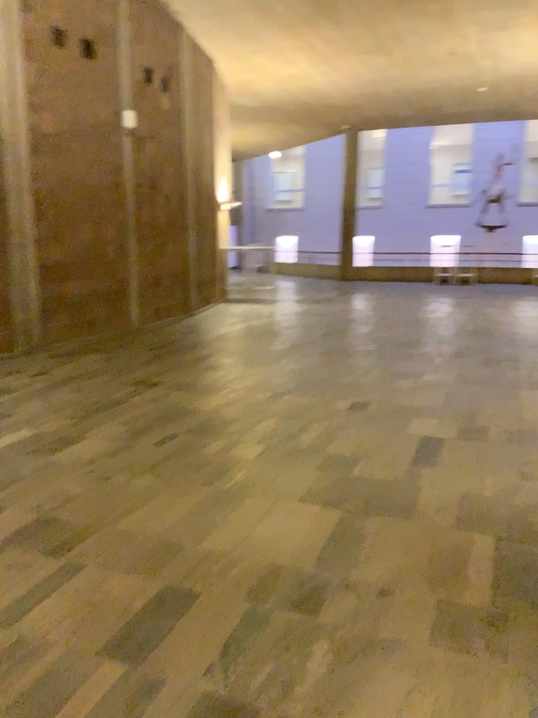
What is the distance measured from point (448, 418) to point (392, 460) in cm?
103

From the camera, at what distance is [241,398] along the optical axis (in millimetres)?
4953

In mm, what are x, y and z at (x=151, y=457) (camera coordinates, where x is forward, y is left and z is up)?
(3695, 722, -657)

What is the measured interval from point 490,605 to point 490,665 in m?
0.32

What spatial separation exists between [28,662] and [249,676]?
73cm

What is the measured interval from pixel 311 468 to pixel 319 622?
56.7 inches

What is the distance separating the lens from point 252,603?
225cm

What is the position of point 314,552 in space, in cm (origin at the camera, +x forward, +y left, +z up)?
(261, -20, -88)

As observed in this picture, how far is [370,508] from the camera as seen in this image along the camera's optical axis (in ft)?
9.98

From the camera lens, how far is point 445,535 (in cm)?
275

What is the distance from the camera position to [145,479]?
336 cm

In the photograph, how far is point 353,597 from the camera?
7.49ft

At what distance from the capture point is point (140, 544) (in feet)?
8.71

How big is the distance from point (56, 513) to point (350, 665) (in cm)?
168

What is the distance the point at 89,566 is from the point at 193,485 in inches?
35.1

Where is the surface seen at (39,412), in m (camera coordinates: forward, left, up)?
(4.57, 1.75, -0.47)

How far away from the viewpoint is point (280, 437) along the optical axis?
4.09 metres

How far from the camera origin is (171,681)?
185 cm
